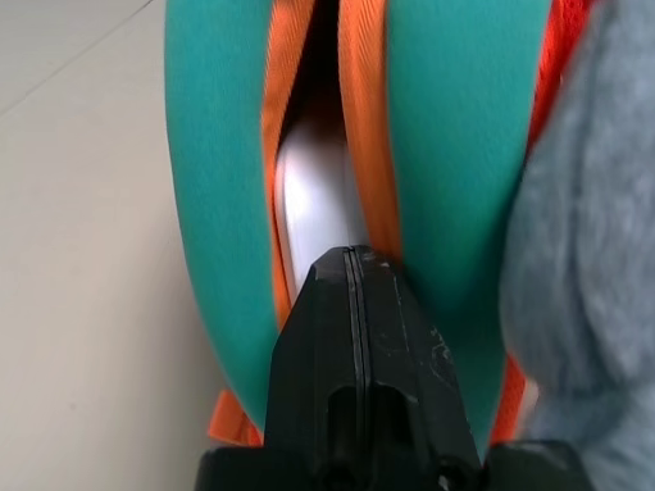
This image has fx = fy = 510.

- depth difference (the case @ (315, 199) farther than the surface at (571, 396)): 0.036 m
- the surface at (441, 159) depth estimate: 0.101 m
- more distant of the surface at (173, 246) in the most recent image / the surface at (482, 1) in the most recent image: the surface at (173, 246) in the most recent image
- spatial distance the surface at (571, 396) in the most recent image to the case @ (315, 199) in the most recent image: 0.067 m
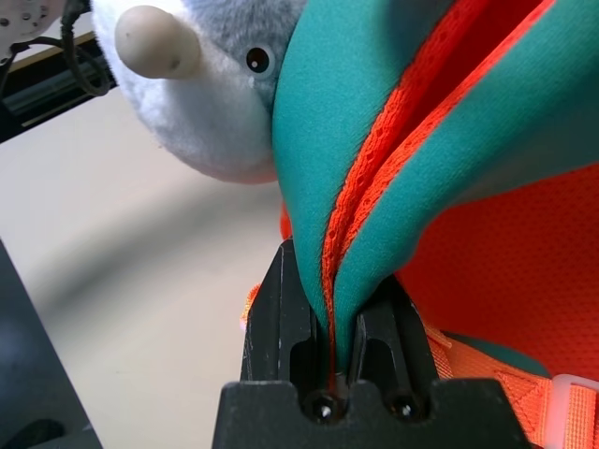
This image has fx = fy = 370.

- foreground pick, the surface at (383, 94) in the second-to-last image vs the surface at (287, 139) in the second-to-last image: the surface at (383, 94) in the second-to-last image
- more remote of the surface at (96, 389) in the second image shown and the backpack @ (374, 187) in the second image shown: the surface at (96, 389) in the second image shown
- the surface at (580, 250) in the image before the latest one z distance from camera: 0.086 m
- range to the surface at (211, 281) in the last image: 0.315 m
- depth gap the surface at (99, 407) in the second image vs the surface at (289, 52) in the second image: 0.155 m
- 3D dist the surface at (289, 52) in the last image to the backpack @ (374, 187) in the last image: 0.044 m
